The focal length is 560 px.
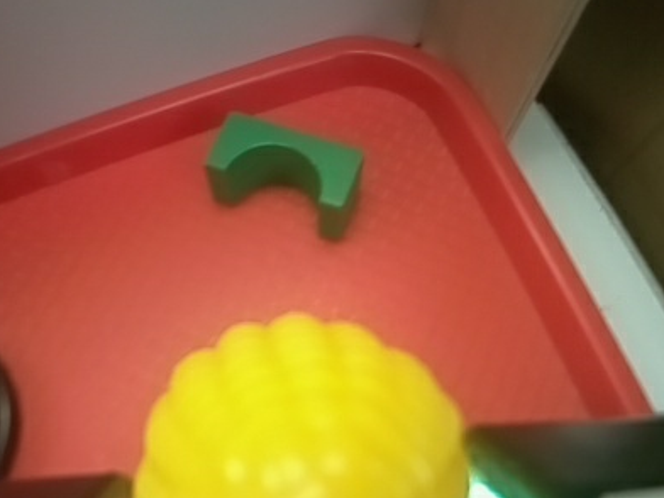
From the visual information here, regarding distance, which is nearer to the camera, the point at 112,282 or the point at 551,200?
the point at 112,282

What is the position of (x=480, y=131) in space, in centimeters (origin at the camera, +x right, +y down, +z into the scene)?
(6.6, -5.2, 25.6)

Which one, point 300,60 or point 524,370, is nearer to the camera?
point 524,370

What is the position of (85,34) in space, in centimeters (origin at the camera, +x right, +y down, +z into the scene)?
(-9.8, -8.6, 22.3)

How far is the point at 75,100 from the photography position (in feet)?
0.807

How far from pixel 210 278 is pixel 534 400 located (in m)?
0.143

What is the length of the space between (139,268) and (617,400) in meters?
0.201

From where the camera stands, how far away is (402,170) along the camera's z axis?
0.264 meters

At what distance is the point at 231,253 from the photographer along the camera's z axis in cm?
24.3

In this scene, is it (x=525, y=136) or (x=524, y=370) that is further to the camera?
(x=525, y=136)

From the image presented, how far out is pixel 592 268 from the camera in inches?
10.07

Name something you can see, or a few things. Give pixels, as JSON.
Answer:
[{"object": "corn", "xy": [298, 481]}]

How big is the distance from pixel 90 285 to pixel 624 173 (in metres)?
0.250

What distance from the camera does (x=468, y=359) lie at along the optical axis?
229mm

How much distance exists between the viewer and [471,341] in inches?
9.13

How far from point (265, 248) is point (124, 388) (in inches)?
3.27

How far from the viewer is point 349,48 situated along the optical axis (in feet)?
0.902

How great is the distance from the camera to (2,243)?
9.52 inches
